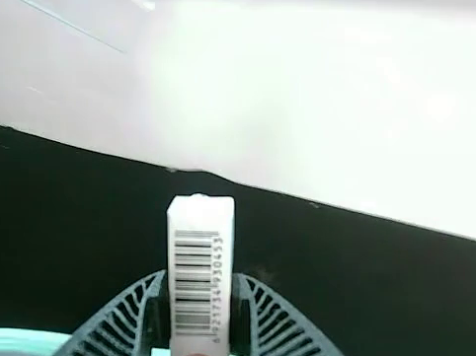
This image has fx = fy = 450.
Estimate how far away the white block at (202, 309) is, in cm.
12.2
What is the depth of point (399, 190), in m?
0.459
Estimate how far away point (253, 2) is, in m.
0.381
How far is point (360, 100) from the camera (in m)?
0.405
